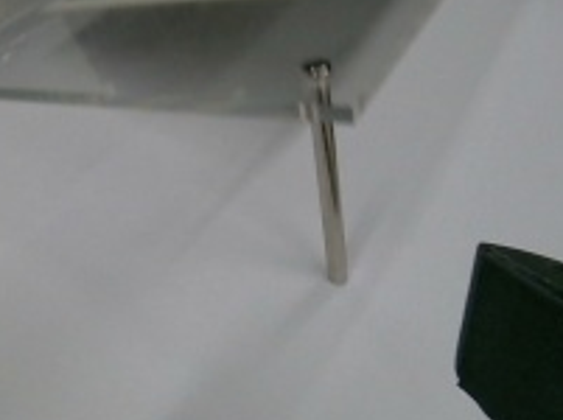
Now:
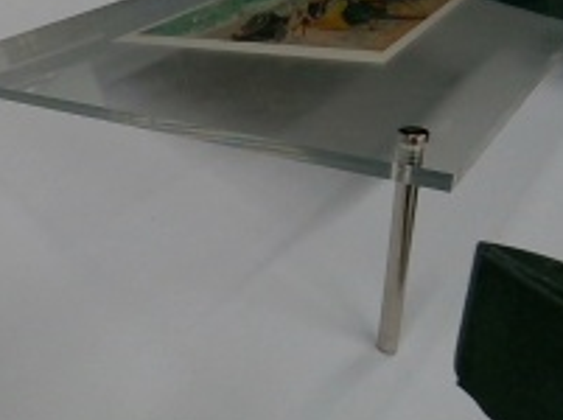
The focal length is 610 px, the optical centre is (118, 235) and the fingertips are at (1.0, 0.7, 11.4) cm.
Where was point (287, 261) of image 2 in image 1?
[235, 208]
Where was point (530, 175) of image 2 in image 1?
[475, 71]
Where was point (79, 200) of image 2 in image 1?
[29, 182]
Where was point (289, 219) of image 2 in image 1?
[234, 165]
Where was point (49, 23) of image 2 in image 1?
out of view
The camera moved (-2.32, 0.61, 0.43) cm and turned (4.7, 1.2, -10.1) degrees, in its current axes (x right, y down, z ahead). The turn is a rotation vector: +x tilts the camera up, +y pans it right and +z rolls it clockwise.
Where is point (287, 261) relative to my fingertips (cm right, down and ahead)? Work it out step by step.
Match in image 1: (235, 208)
Lens distortion: small
Without the rotation = (235, 208) rotated by (-4.7, -1.2, 10.1) degrees = (220, 278)
Disparity in x = 220 − 287 = -67 px
Pixels from centre = 220 − 118 = 102 px
Depth = (focal length × move right − pixels from centre × move ahead) ÷ disparity = (610 × (-2.32) − 102 × 0.43) ÷ (-67) = (-1415.2 − 43.86) ÷ (-67) = -1459.06 ÷ (-67) = 21.8 cm
Right of the camera = (x − centre x) × depth ÷ focal length = (287 − 118) × 21.8 ÷ 610 = 6.0 cm
Down from the camera = (y − centre y) × depth ÷ focal length = (261 − 235) × 21.8 ÷ 610 = 0.9 cm
From the fingertips = (right, down, depth) − fingertips = (6.0, 0.9, 21.8) − (1.0, 0.7, 11.4) = (5.0, 0.2, 10.4) cm
Is that point where the fingertips would close? no
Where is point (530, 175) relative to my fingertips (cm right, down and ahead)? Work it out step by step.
Match in image 1: (475, 71)
Lens distortion: small
Without the rotation = (475, 71) rotated by (-4.7, -1.2, 10.1) degrees = (471, 187)
Disparity in x = 471 − 530 = -59 px
Pixels from centre = 471 − 118 = 353 px
Depth = (focal length × move right − pixels from centre × move ahead) ÷ disparity = (610 × (-2.32) − 353 × 0.43) ÷ (-59) = (-1415.2 − 151.79) ÷ (-59) = -1566.99 ÷ (-59) = 26.6 cm
Right of the camera ≈ 18.2 cm
Down from the camera ≈ -2.7 cm
From the fingertips = (right, down, depth) − fingertips = (18.2, -2.7, 26.6) − (1.0, 0.7, 11.4) = (17.2, -3.4, 15.2) cm
Is that point where the fingertips would close? no
